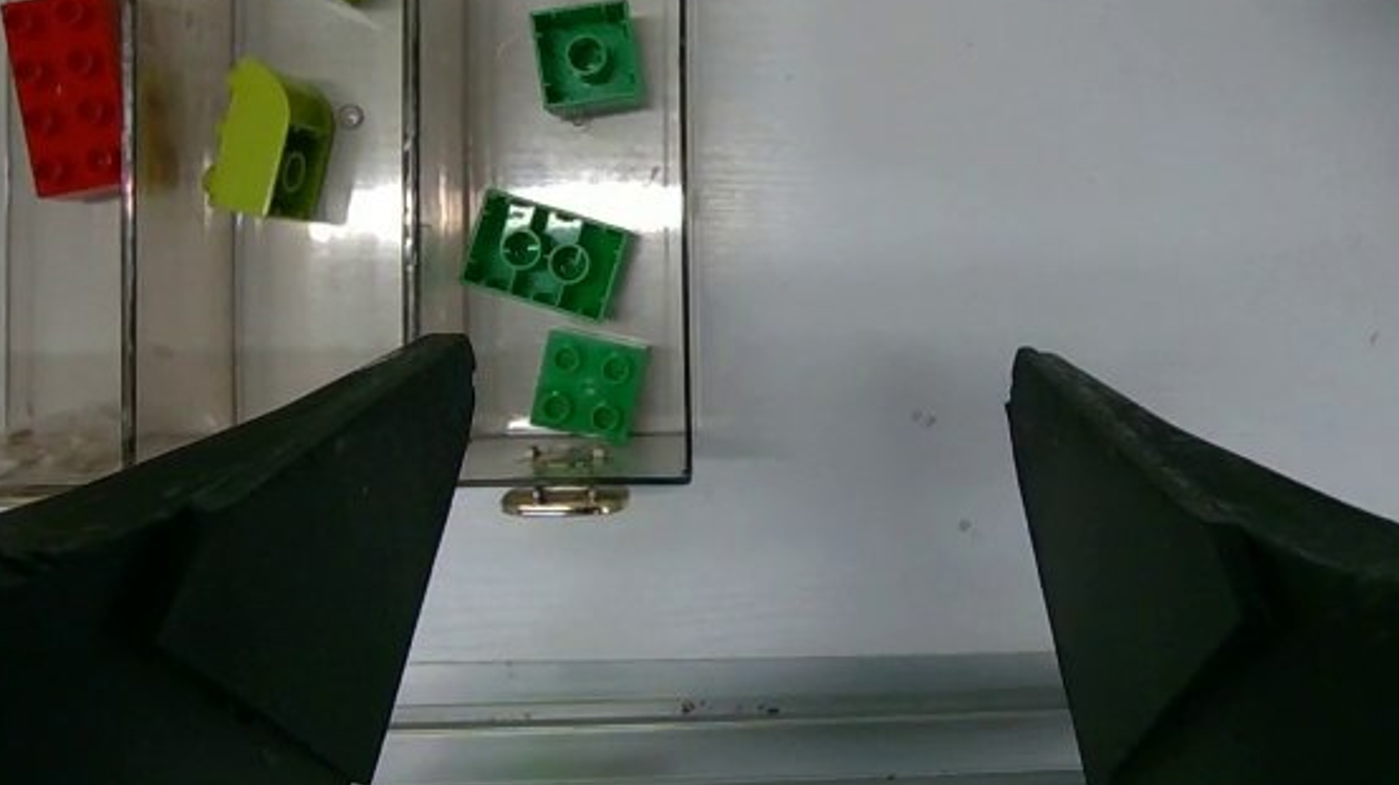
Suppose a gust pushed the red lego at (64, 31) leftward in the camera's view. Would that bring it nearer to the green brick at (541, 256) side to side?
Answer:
no
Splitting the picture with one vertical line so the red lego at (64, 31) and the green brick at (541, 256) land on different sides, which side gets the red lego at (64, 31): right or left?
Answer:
left
